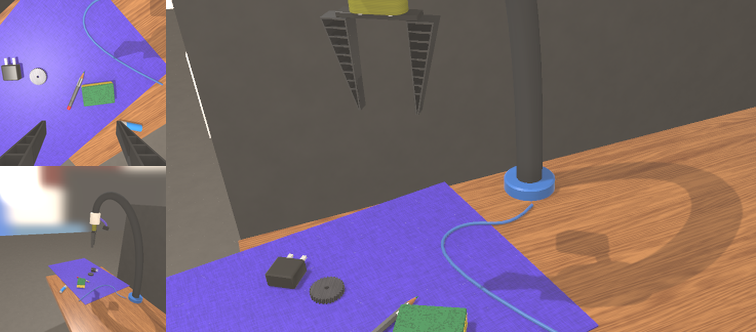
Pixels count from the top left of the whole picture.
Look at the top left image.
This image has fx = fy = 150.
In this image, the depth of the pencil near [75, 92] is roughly 428 mm.
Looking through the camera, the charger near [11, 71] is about 398 mm away.
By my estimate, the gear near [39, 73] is 416 mm from the camera.
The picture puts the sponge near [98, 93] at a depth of 411 mm.
